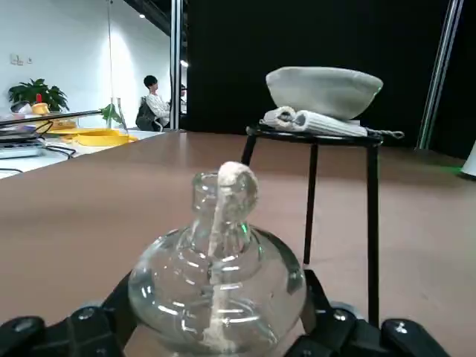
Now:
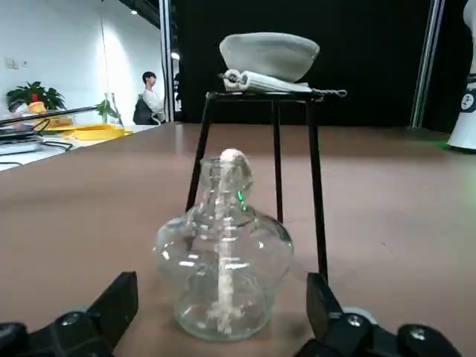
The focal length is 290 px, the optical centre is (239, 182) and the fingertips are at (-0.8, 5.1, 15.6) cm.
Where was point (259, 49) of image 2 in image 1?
[319, 85]
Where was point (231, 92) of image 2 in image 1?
[280, 132]
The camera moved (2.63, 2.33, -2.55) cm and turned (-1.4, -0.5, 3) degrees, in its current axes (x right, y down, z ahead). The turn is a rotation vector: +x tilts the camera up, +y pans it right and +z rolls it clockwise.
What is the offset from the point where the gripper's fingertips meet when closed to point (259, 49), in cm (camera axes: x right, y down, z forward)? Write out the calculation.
Same point in image 1: (319, 85)
Lens distortion: small
With the camera's turn undone = (319, 85) rotated by (1.4, 0.5, -3) degrees = (317, 73)
Shift in x = 317 - 259 = 58 px
Pixels from centre = 317 - 239 = 78 px
Depth = (focal length * move right - pixels from centre * move ahead) / shift = (290 * 2.63 - 78 * (-2.55)) / 58 = (762.7 - (-198.9)) / 58 = 961.6 / 58 = 16.6 cm
Right of the camera = (x - centre x) * depth / focal length = (259 - 239) * 16.6 / 290 = 1.1 cm
Down from the camera = (y - centre y) * depth / focal length = (49 - 182) * 16.6 / 290 = -7.6 cm
From the fingertips = (right, down, depth) - fingertips = (1.1, -7.6, 16.6) - (-0.8, 5.1, 15.6) = (1.9, -12.7, 1.0) cm
Is that point where the fingertips would close? no
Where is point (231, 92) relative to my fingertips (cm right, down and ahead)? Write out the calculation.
Same point in image 1: (280, 132)
Lens distortion: small
With the camera's turn undone = (280, 132) rotated by (1.4, 0.5, -3) degrees = (280, 122)
Shift in x = 280 - 231 = 49 px
Pixels from centre = 280 - 239 = 41 px
Depth = (focal length * move right - pixels from centre * move ahead) / shift = (290 * 2.63 - 41 * (-2.55)) / 49 = (762.7 - (-104.55)) / 49 = 867.25 / 49 = 17.7 cm
Right of the camera = (x - centre x) * depth / focal length = (231 - 239) * 17.7 / 290 = -0.5 cm
Down from the camera = (y - centre y) * depth / focal length = (92 - 182) * 17.7 / 290 = -5.5 cm
From the fingertips = (right, down, depth) - fingertips = (-0.5, -5.5, 17.7) - (-0.8, 5.1, 15.6) = (0.3, -10.6, 2.1) cm
Is that point where the fingertips would close? no
